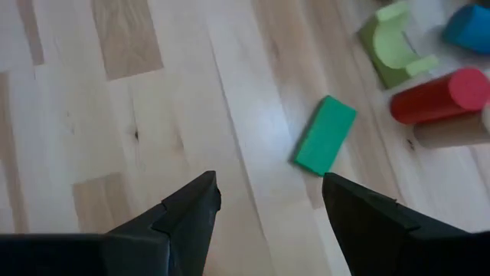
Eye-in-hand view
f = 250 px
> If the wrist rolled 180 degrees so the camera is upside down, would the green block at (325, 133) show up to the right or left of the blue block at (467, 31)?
Right.
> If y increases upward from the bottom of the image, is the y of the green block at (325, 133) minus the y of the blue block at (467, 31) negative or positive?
Negative.
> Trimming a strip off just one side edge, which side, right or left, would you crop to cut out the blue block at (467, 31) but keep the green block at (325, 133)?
Right.
